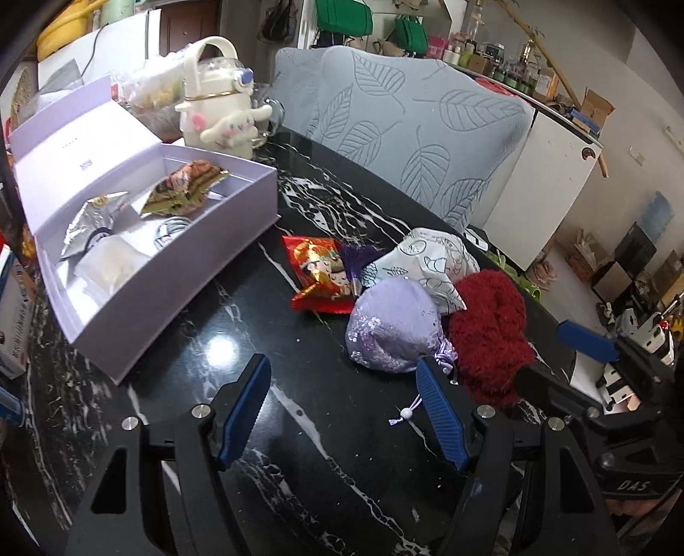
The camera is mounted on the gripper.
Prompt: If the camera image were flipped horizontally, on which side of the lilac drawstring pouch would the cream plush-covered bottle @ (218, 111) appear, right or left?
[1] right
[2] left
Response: 1

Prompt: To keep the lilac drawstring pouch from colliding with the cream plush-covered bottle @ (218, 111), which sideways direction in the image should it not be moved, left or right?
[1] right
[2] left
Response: 2

